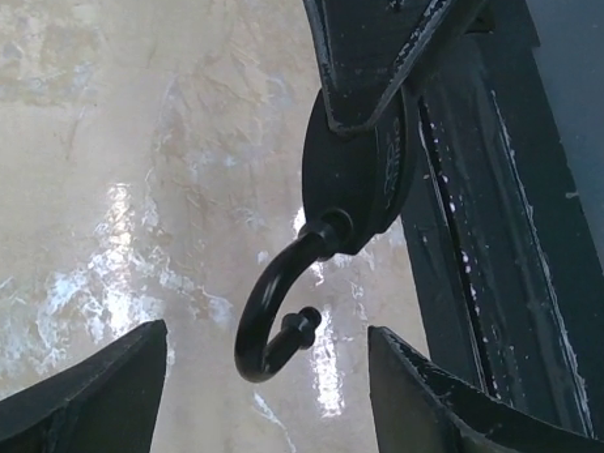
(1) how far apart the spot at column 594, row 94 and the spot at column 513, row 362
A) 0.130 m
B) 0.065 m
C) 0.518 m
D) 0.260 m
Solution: D
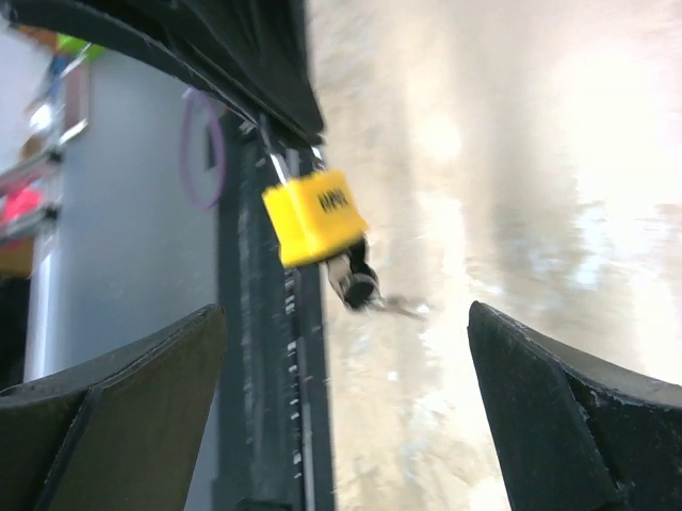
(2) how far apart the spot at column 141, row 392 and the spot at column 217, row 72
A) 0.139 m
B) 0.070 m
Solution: A
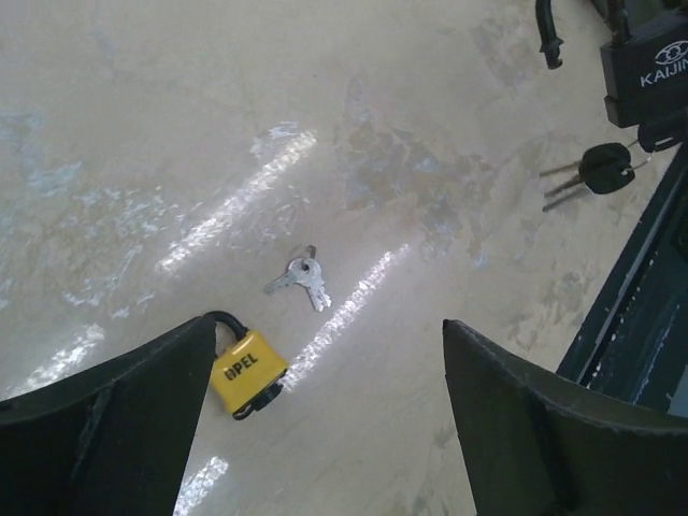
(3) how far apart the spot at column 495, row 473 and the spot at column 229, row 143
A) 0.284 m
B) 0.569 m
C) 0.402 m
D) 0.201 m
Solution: A
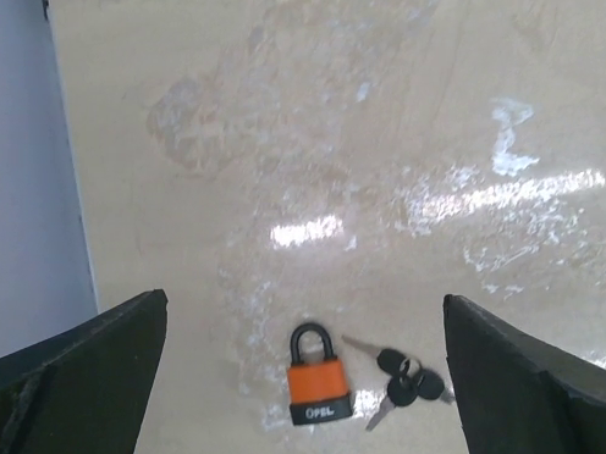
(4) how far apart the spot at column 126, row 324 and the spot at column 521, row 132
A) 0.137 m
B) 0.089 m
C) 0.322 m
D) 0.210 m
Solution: C
